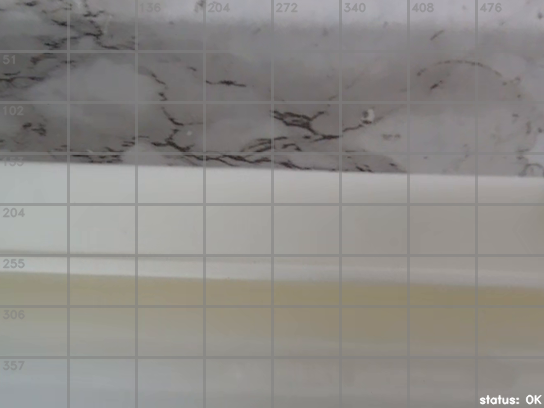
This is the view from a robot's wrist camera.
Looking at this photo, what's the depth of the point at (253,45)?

19.8 centimeters

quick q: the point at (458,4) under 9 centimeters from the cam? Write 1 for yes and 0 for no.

0

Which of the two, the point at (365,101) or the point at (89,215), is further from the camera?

The point at (365,101)

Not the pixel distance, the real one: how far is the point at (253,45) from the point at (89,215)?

10.3 centimeters

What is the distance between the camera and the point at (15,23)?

21.9 centimeters

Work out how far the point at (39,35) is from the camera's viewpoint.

21.6 centimeters

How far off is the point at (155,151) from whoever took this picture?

19.8 centimeters

